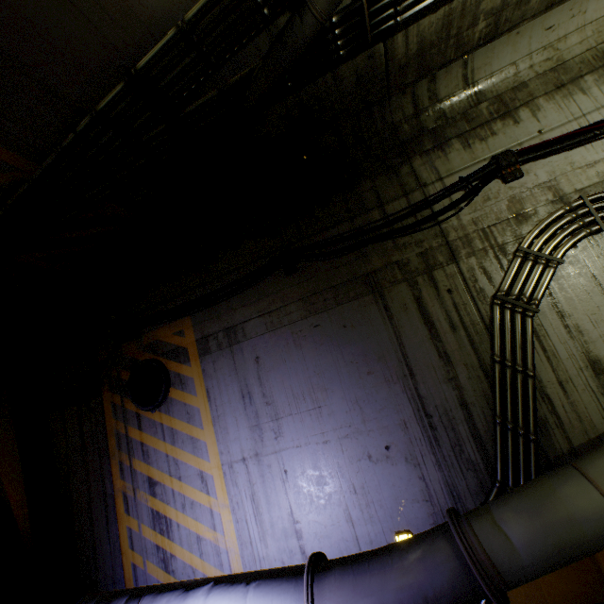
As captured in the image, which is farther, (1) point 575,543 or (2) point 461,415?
(2) point 461,415

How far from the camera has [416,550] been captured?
249cm

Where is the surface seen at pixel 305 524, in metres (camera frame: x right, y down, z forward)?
(0.04, 2.83, 3.84)

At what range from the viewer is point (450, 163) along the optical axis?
12.9 feet

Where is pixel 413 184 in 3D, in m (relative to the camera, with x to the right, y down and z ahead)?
(1.50, -1.58, 4.05)

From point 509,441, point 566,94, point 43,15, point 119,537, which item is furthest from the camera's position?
point 119,537

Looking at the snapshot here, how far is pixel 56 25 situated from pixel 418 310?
430 centimetres

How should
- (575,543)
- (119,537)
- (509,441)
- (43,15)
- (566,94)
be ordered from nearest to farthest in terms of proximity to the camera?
(575,543) → (43,15) → (509,441) → (566,94) → (119,537)

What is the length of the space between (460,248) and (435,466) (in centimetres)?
260

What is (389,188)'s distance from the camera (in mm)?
4156

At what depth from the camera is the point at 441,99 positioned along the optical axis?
4004mm

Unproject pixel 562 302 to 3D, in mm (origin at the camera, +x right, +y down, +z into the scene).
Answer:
(2864, 5, 3314)

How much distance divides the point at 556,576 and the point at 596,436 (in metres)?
1.43

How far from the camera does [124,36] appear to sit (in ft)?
8.28

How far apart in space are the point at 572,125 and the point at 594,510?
3.98 meters

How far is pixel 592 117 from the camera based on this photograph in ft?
11.5

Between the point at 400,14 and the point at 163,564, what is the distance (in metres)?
7.38

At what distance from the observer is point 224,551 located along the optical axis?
4.14m

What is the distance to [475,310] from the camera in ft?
11.8

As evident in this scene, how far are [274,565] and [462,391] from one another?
3.27 meters

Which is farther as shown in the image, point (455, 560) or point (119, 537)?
point (119, 537)

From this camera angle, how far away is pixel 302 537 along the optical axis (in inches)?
151
